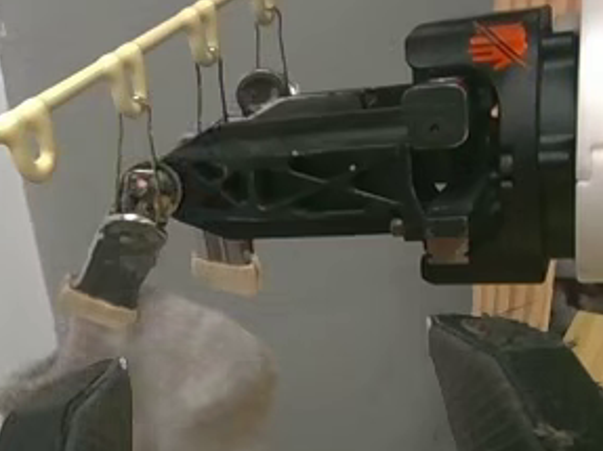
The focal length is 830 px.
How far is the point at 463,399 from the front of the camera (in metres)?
0.095

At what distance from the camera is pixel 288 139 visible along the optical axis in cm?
18.8

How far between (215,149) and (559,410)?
13.0 cm

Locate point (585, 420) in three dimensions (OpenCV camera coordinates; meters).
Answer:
(0.025, 0.018, 0.075)

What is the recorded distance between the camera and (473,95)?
0.578ft

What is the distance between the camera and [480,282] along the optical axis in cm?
18.9

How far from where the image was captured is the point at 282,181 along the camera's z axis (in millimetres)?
189

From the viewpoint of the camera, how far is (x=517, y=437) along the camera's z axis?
0.077m

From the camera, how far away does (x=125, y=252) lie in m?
0.190

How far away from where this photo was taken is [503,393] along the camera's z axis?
0.081m

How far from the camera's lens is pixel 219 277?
0.693 ft

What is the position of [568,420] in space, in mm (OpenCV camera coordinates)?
(24, 18, 75)

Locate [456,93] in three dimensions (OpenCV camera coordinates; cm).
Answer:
(3.0, -2.5, 16.9)
